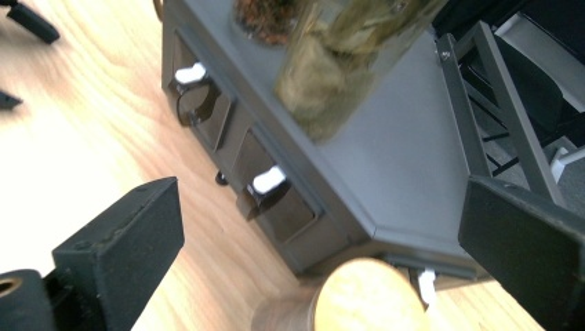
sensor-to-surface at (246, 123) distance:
23.5 cm
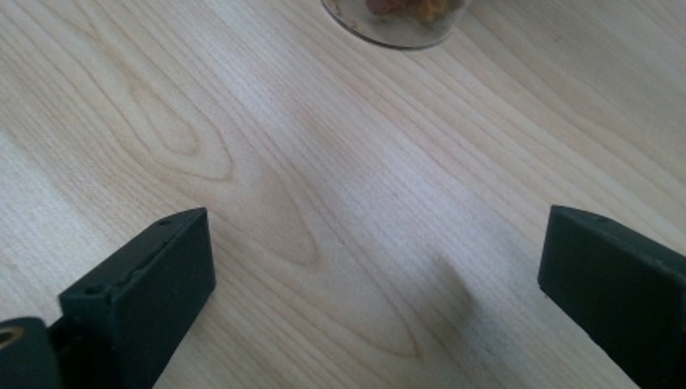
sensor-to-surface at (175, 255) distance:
6.7 cm
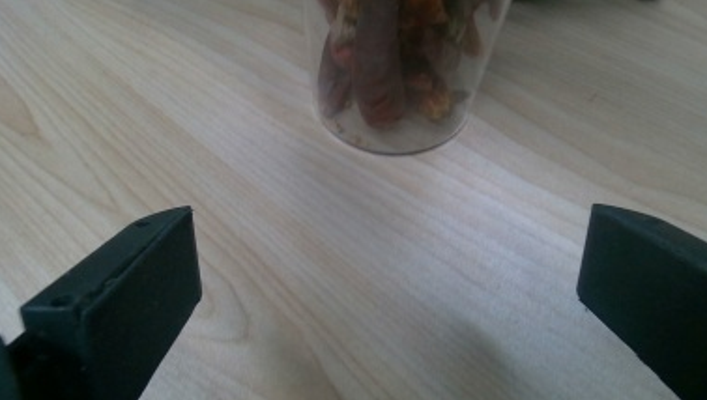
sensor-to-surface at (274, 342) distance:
12.0 cm
